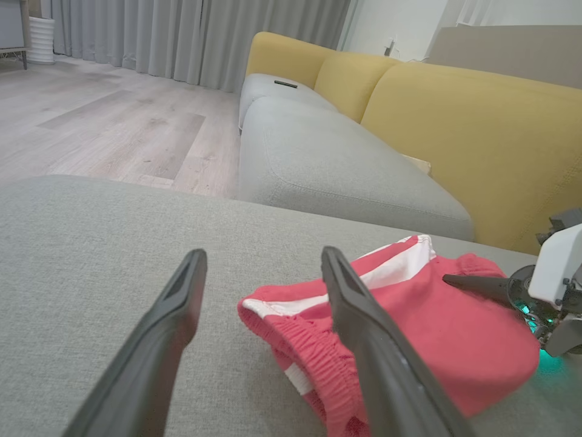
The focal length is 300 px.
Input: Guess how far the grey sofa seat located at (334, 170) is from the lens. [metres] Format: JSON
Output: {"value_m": 0.721}
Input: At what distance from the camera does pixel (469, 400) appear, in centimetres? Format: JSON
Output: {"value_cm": 19.2}
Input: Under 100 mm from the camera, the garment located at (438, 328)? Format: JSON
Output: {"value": false}
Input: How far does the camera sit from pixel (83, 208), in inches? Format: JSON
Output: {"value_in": 12.2}
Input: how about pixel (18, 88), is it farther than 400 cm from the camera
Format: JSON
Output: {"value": false}
